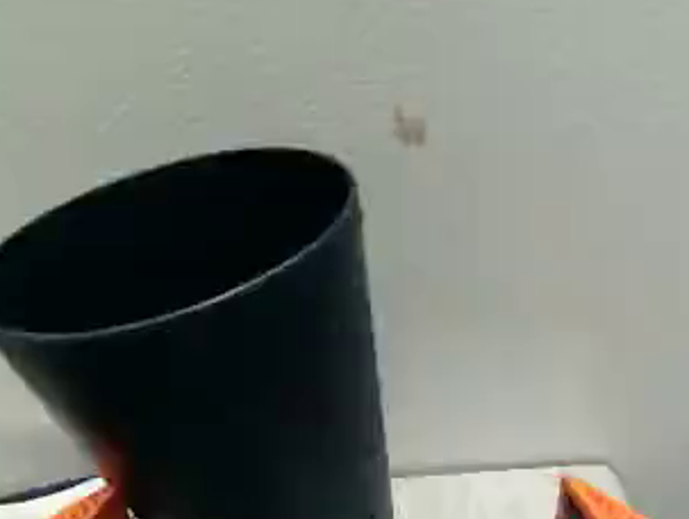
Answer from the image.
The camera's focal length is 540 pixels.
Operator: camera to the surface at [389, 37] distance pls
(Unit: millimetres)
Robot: 172 millimeters
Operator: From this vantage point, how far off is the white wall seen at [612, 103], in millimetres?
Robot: 177 millimeters
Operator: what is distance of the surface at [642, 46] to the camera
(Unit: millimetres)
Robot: 171 millimeters
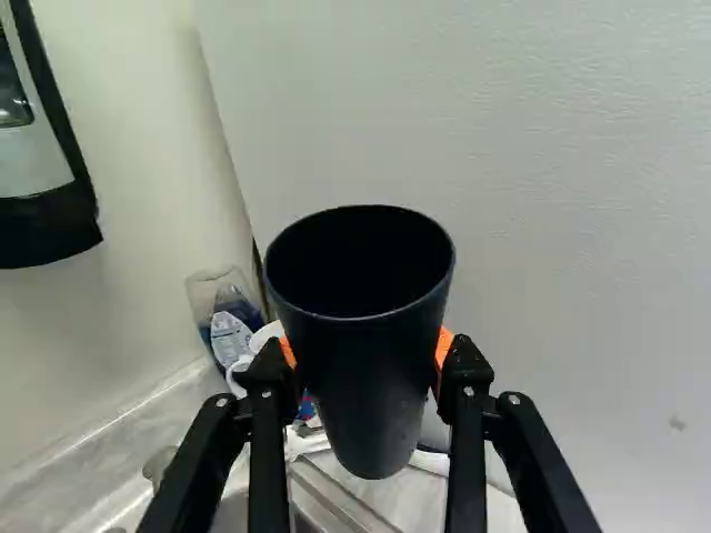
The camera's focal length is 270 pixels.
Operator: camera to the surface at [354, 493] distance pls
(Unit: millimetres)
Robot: 311 millimeters
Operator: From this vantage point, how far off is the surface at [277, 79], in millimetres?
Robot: 279 millimeters
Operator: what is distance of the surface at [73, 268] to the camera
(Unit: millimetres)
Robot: 303 millimeters
